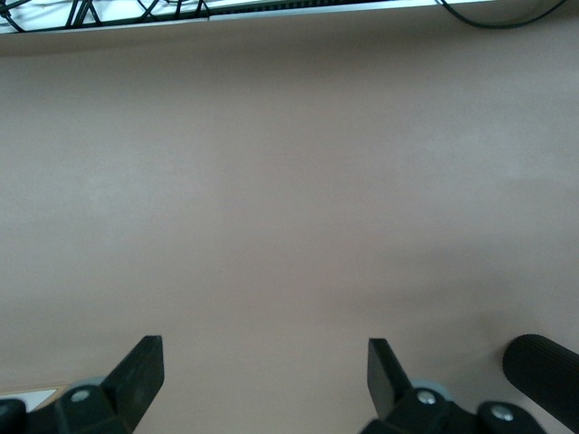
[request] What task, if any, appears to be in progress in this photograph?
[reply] No clear task is visible
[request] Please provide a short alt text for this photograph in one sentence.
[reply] Black gripper parts extend into view before a plain, pale beige-grey surface.
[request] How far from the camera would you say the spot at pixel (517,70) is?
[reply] Around 55.0 cm.
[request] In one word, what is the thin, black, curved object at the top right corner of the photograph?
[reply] Cable
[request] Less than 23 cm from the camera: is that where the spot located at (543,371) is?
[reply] No.
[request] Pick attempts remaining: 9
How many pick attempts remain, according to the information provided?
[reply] There are 9 pick attempts remaining.
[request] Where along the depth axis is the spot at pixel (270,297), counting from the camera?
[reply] I'd estimate 55.6 cm.
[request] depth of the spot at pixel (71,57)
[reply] The depth is 53.3 cm.
